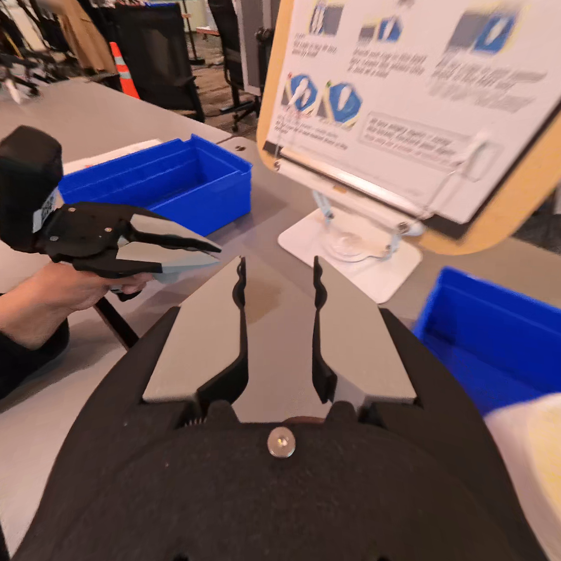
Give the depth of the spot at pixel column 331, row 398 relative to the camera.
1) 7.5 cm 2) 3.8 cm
1
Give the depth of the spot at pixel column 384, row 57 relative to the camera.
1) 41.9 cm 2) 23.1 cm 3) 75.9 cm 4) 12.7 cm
2
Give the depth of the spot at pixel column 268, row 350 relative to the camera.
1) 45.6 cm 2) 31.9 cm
2
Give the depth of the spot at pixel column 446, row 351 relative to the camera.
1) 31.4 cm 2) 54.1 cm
1
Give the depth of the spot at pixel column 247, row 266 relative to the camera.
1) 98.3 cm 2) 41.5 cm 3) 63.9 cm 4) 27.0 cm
2
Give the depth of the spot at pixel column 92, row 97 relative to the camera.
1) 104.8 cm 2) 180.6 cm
1
